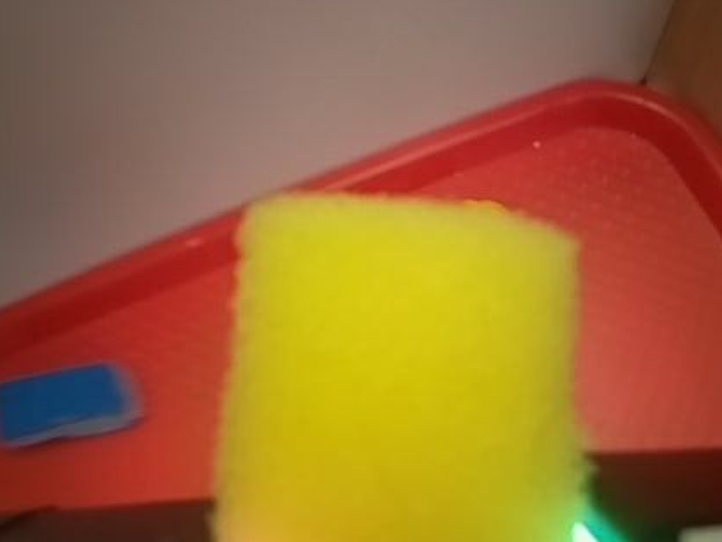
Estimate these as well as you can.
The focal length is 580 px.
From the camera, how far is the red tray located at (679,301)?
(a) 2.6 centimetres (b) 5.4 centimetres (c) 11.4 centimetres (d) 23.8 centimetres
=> (d) 23.8 centimetres
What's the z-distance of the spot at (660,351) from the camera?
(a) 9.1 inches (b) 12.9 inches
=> (a) 9.1 inches
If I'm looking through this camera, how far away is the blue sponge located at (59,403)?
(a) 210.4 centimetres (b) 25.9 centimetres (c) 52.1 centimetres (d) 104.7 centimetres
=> (b) 25.9 centimetres
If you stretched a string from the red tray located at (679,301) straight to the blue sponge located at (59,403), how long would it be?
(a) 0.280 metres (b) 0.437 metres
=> (a) 0.280 metres
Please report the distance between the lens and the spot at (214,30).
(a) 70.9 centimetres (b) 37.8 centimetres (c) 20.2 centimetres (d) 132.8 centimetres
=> (c) 20.2 centimetres
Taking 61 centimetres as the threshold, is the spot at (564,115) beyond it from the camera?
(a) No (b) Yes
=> (a) No
